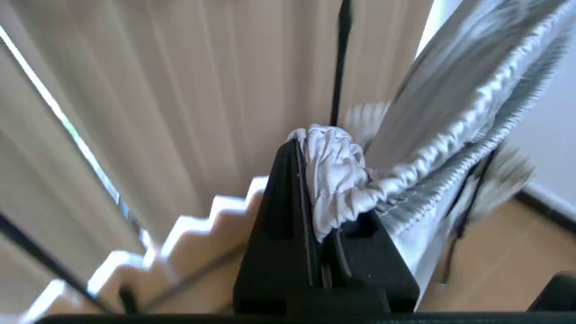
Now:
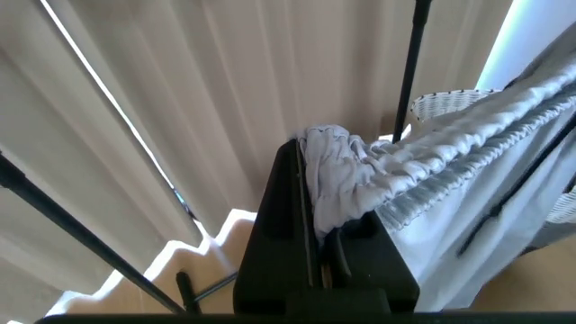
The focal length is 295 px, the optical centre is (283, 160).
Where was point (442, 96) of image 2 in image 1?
[368, 109]
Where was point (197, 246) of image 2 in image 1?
[142, 257]
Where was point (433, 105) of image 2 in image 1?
[361, 118]
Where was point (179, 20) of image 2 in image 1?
[126, 30]
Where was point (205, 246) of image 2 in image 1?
[149, 258]
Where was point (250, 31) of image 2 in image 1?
[196, 45]
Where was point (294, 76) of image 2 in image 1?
[239, 88]
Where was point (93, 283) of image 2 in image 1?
[17, 305]
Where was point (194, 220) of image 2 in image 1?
[140, 230]
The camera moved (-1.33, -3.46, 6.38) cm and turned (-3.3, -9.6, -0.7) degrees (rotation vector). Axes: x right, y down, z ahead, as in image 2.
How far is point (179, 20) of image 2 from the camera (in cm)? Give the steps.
In image 1: (126, 30)
Lens distortion: small
Without the rotation = (126, 30) rotated by (3.3, 9.6, 0.7) degrees = (183, 18)
Parallax in x = 183 − 179 = 4 px, too small to triangulate
Depth ≈ 59.2 cm
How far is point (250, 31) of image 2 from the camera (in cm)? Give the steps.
In image 1: (196, 45)
Lens distortion: small
Without the rotation = (196, 45) rotated by (3.3, 9.6, 0.7) degrees = (248, 29)
Parallax in x = 248 − 250 = -2 px, too small to triangulate
Depth ≈ 68.6 cm
